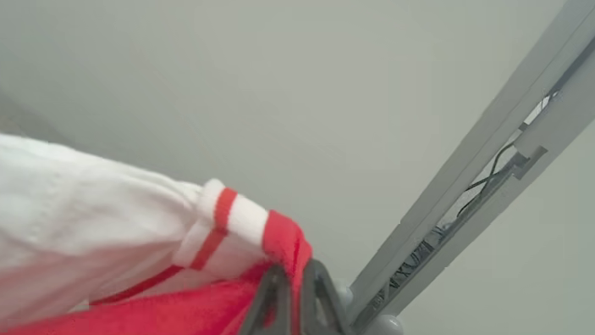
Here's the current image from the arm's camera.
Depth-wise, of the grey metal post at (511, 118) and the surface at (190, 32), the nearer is the grey metal post at (511, 118).
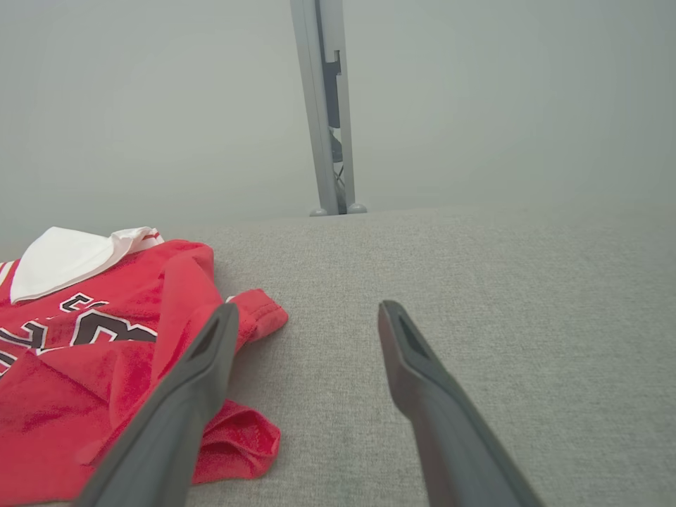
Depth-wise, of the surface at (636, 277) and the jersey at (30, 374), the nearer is the jersey at (30, 374).
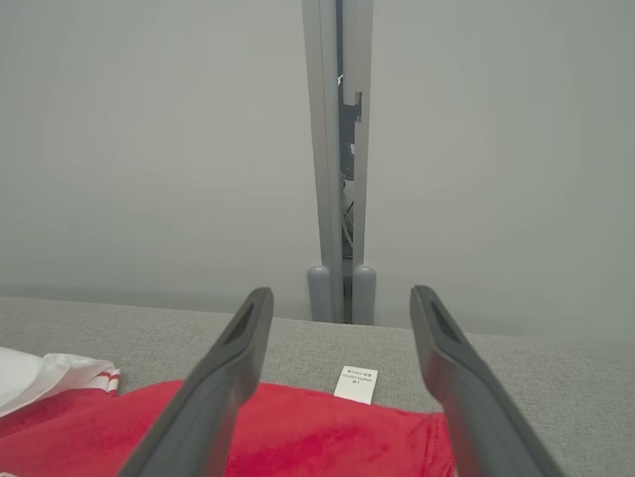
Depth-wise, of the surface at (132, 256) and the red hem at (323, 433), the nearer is the red hem at (323, 433).
